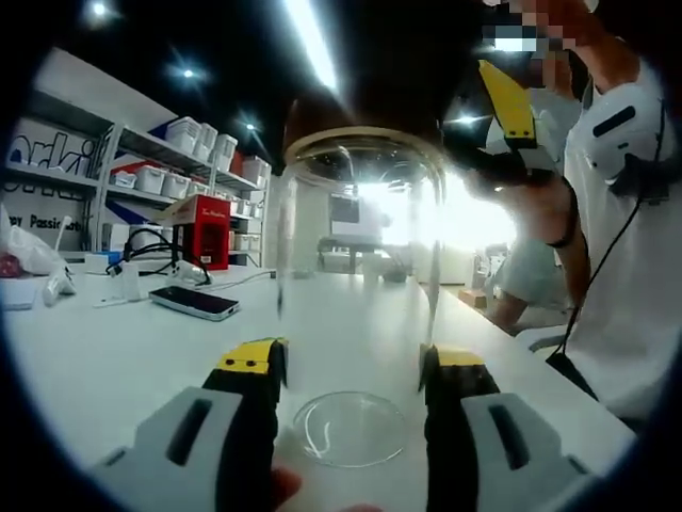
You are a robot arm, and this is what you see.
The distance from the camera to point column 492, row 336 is 23.5 cm.
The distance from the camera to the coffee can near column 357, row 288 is 7.6 cm.
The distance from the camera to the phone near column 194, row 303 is 27.8 cm.
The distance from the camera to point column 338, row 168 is 7.7 cm.
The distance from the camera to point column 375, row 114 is 7.2 cm.
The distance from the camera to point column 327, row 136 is 7.5 cm.
